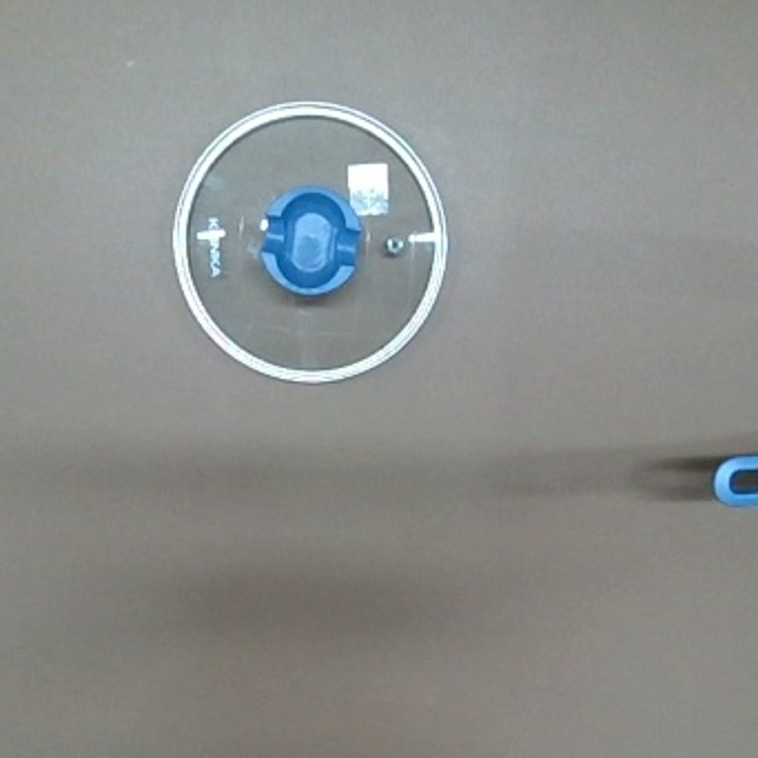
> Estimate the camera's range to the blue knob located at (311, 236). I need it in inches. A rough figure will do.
20 in
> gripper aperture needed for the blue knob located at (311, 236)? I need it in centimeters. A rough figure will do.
6 cm
